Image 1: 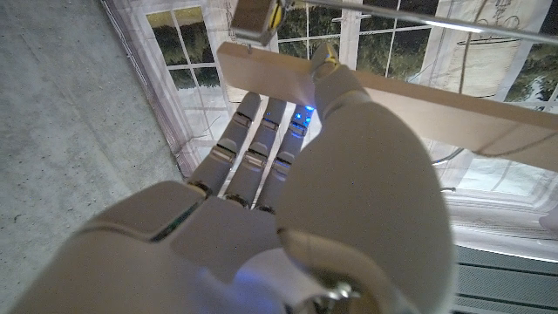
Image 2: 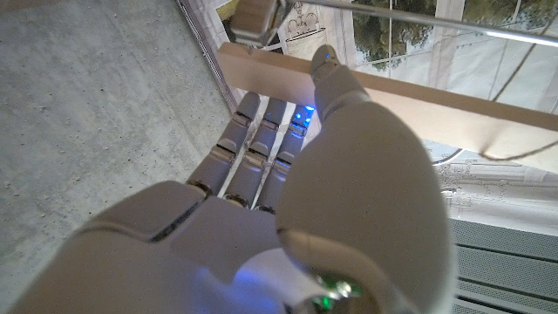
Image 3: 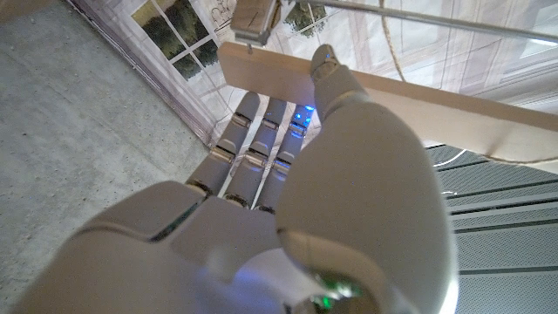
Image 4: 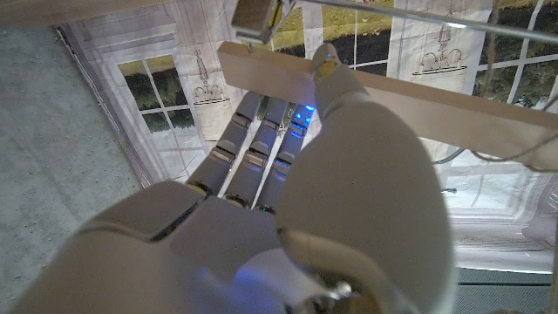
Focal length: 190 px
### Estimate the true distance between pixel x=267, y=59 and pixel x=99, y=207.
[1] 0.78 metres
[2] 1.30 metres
1

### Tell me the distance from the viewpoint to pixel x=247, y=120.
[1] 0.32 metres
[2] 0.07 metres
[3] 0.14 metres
3

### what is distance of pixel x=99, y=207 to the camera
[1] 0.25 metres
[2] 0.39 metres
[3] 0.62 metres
3

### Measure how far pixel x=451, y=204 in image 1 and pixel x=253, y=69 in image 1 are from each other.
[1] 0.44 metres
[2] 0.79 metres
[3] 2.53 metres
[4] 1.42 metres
2

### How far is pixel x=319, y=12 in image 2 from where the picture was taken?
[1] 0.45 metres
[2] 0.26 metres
1

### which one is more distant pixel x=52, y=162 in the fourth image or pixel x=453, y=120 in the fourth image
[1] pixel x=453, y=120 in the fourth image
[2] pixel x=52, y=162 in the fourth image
2

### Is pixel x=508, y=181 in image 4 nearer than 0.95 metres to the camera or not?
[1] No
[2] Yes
2

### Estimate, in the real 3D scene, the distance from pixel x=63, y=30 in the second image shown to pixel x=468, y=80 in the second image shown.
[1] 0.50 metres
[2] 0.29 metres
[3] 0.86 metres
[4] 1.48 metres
3

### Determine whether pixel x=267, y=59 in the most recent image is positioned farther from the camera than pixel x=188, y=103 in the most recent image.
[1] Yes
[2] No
2

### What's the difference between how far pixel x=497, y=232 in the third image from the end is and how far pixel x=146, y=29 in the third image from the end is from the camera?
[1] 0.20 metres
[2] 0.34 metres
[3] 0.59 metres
3

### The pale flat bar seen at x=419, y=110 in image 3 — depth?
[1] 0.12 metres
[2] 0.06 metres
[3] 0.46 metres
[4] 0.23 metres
1

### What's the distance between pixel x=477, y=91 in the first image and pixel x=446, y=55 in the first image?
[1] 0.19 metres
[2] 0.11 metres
2

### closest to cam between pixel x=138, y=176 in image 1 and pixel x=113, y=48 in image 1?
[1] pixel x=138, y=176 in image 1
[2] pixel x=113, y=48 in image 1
2

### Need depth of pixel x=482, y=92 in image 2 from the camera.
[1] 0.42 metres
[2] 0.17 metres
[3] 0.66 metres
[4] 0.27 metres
1

